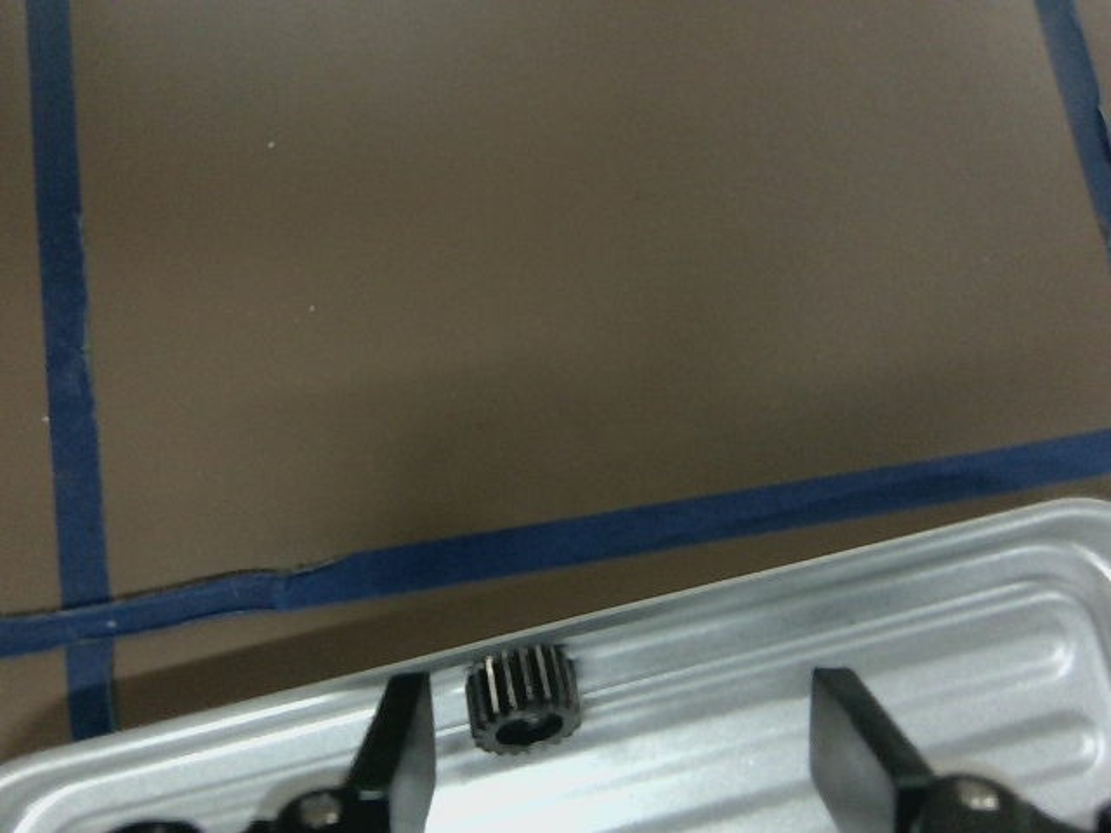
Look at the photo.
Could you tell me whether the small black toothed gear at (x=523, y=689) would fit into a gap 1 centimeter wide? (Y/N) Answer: N
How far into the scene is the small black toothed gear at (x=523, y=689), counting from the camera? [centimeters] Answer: About 15.3 centimeters
